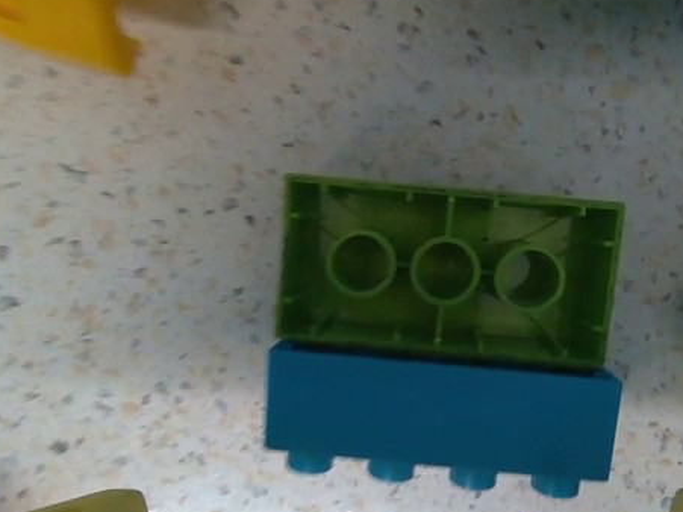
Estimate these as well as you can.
In camera coordinates, point (617, 352) has a depth of 12.8 cm.
Of point (37, 23) and point (241, 506), the more distant from the viewpoint is point (241, 506).
Looking through the camera, point (648, 185) is about 12.6 cm away.
The camera is separated from point (343, 497) by 13.8 cm.
The vector from point (343, 497) to point (617, 352) has a length of 7.3 cm.
The distance from point (37, 97) to point (662, 26) is 14.0 cm.
